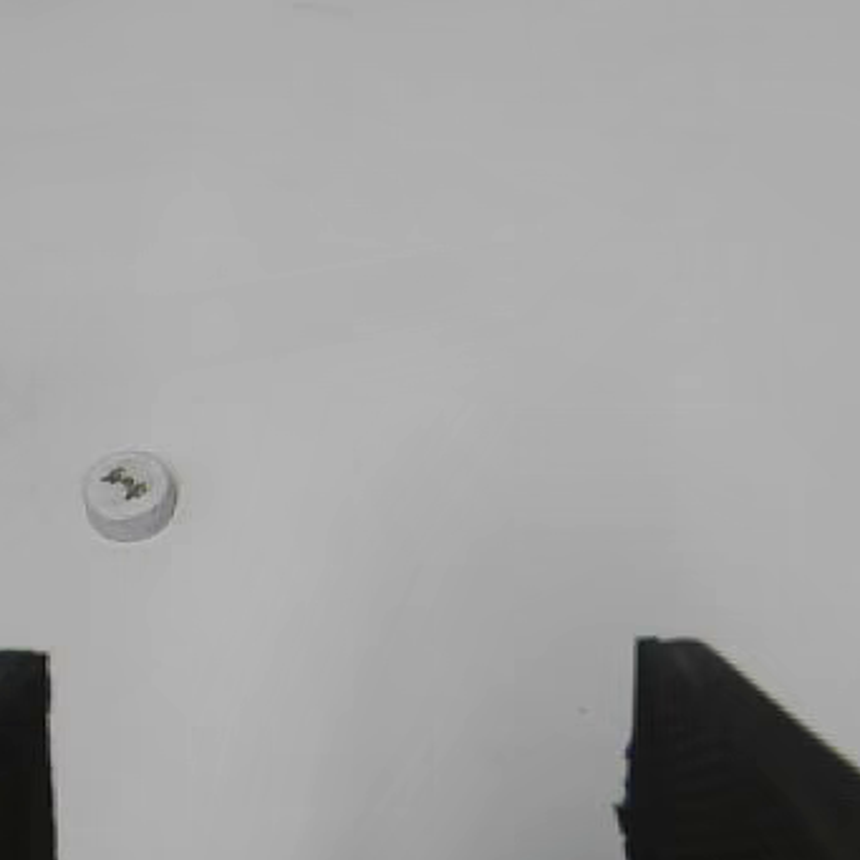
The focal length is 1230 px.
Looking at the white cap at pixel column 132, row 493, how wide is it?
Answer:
1.2 inches.
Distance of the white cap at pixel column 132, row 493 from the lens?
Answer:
16.2 inches.
